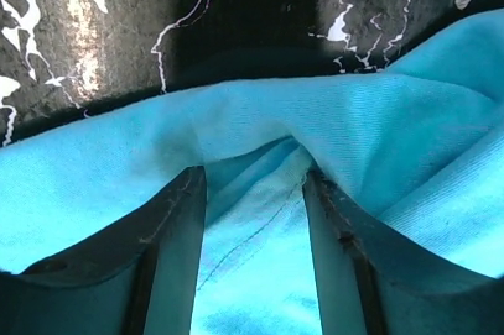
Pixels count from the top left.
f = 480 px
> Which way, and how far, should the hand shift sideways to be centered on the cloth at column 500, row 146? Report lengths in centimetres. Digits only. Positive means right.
+6.6
